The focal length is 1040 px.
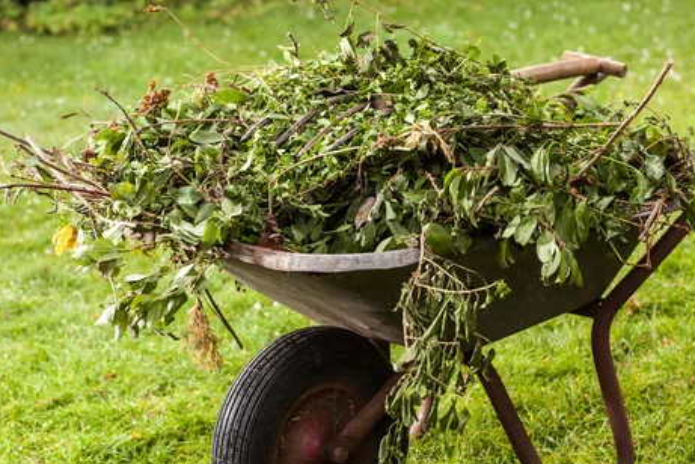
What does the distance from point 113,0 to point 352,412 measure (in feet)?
29.8

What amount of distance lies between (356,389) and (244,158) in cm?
62

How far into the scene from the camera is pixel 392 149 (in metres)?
2.12

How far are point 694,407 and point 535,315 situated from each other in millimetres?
1056

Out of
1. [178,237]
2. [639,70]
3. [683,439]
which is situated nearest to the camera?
[178,237]

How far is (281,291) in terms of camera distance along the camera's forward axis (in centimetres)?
221

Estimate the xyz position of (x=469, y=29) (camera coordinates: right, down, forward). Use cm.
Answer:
(107, -178, 915)

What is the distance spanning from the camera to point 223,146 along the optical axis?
7.38ft

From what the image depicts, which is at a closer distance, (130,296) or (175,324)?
(130,296)

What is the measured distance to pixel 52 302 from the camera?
4.17 meters

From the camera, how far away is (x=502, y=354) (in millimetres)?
3485

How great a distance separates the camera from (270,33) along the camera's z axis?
9.41 metres

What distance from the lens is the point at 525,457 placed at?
8.30 ft

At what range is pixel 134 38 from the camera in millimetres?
9607

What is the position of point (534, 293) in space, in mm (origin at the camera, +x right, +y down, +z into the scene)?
(398, 130, 2215)

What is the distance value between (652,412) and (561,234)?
133cm

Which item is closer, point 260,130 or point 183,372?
point 260,130

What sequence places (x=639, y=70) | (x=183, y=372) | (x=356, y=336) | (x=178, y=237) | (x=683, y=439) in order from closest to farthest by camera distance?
(x=178, y=237) → (x=356, y=336) → (x=683, y=439) → (x=183, y=372) → (x=639, y=70)

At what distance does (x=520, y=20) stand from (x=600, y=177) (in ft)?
24.5

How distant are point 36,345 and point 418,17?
6920 millimetres

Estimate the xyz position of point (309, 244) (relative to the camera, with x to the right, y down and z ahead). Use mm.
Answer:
(-76, 26, 2107)

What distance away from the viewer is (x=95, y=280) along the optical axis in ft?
14.4

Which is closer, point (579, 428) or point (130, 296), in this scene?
point (130, 296)
